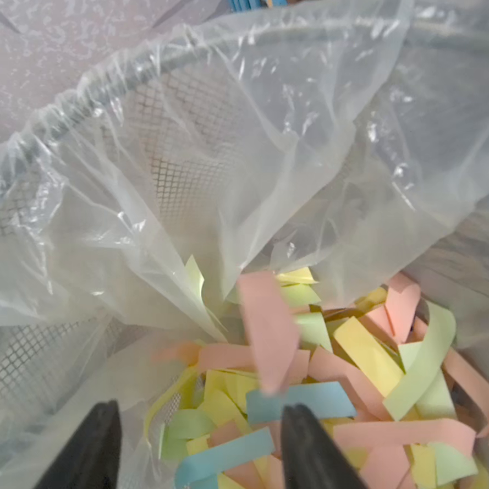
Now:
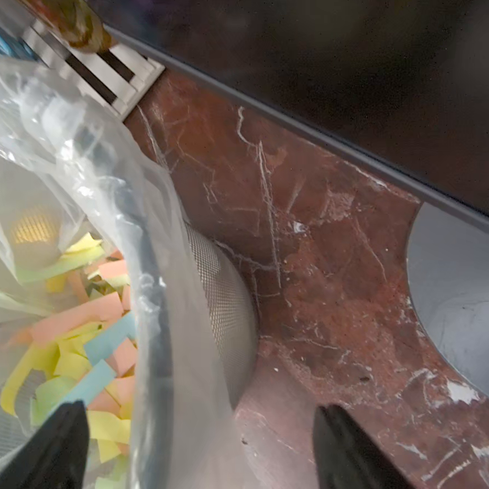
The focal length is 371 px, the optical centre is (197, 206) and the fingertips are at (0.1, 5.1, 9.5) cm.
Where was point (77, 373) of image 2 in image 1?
[220, 419]
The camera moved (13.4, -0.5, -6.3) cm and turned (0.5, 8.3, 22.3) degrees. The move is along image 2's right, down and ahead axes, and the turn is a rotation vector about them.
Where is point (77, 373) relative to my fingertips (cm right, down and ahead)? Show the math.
In image 1: (220, 419)
Lens distortion: small
Corrected for the turn = (220, 419) rotated by (-0.5, -8.3, -22.3) degrees = (247, 406)
Parallax in x = 247 - 77 = 170 px
Pixels from centre = 247 - 197 = 50 px
Depth = (focal length × move right - pixels from centre × move ahead) / parallax = (371 × 13.4 - 50 × (-6.3)) / 170 = (4971.4 - (-315)) / 170 = 5286.4 / 170 = 31.1 cm
Right of the camera ≈ -10.0 cm
Down from the camera ≈ 13.1 cm
From the fingertips = (right, down, depth) - fingertips = (-10.0, 13.1, 31.1) - (0.1, 5.1, 9.5) = (-10.1, 8.0, 21.6) cm
Between the fingers? no
